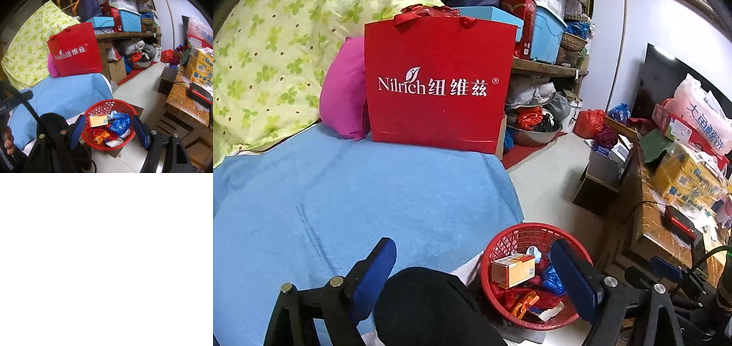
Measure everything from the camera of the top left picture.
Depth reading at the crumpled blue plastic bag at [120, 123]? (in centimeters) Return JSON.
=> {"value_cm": 30.6}
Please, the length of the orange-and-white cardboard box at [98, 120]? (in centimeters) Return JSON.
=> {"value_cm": 8.1}
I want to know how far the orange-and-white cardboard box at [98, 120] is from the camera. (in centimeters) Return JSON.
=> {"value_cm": 33.0}
